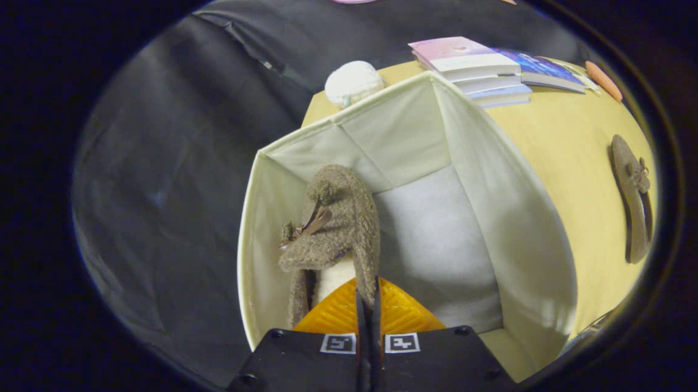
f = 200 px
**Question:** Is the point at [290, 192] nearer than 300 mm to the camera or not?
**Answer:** Yes.

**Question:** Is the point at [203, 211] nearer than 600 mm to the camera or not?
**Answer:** Yes.

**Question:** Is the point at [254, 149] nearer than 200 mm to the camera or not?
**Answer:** No.

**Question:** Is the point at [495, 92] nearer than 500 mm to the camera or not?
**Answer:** Yes.

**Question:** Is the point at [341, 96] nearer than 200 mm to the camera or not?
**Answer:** No.

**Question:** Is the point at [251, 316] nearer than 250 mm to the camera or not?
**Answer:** Yes.

